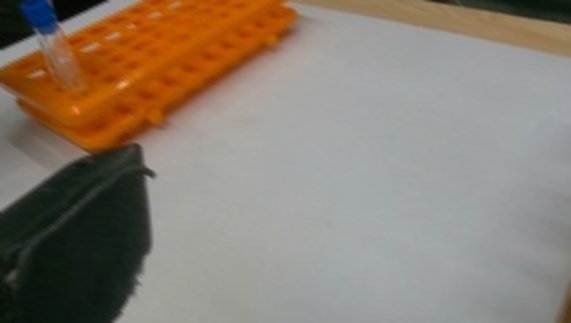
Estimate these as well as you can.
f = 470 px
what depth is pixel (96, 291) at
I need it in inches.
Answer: 3.0
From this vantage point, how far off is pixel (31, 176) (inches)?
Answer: 14.3
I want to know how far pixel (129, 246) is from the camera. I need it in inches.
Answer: 3.3
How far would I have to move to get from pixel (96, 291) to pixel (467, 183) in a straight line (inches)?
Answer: 9.8
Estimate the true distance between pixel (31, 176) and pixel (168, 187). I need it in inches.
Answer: 4.4
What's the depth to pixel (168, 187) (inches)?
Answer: 12.9
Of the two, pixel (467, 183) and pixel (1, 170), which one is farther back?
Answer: pixel (1, 170)
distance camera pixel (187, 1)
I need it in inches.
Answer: 17.8
